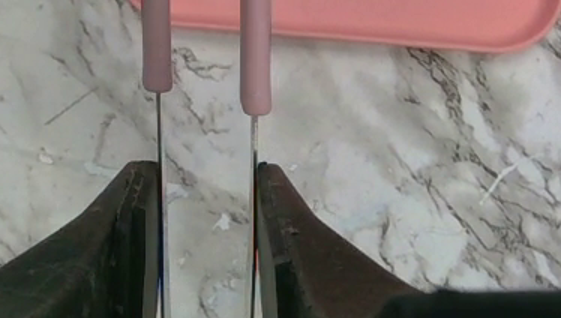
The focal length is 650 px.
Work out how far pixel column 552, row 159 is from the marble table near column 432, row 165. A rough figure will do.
6 cm or so.

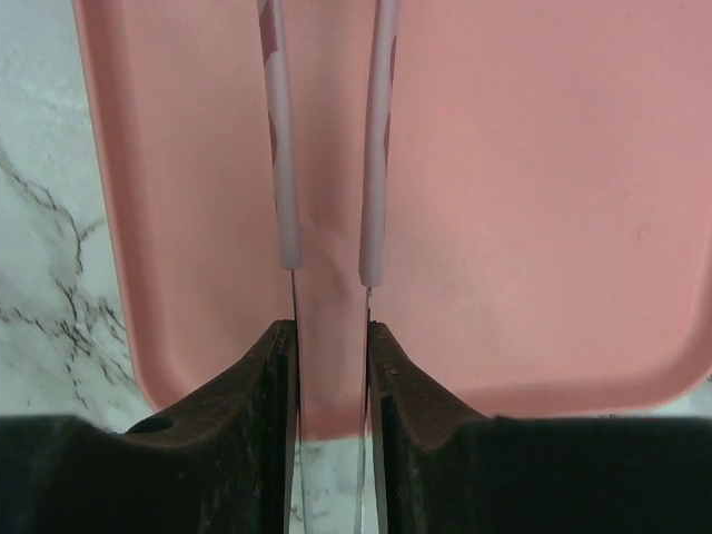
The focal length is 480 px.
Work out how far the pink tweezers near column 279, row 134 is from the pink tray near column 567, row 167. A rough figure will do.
10 cm or so.

